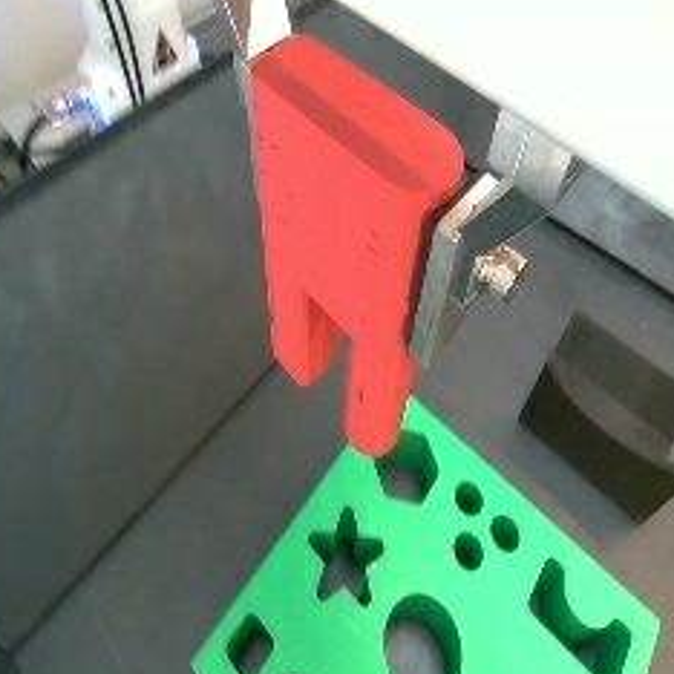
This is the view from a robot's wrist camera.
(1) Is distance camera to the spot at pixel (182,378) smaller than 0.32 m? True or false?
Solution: False
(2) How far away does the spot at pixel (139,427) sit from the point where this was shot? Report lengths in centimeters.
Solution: About 38.7 cm from the camera.
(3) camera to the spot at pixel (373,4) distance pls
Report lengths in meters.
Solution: It's about 0.084 m away.
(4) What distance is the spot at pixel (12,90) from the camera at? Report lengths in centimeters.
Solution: Somewhere near 74.4 cm.
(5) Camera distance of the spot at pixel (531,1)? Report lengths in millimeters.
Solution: 66 mm.
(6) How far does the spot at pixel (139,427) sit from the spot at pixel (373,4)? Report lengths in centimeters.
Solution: The distance is about 36.8 cm.
